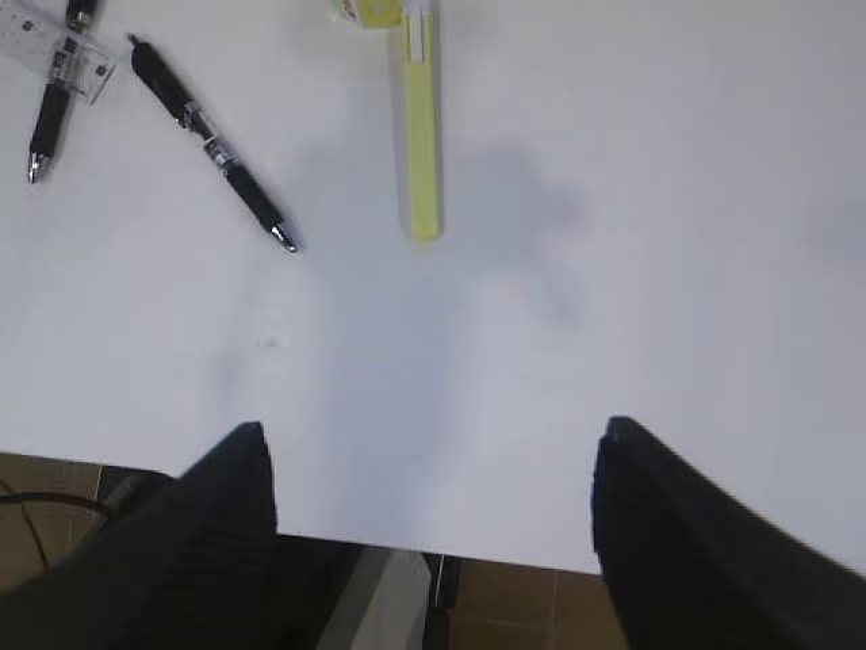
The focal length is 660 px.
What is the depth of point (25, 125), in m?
0.373
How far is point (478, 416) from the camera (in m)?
0.349
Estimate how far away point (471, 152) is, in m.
0.352
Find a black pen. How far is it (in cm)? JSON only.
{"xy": [149, 64], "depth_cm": 35.9}
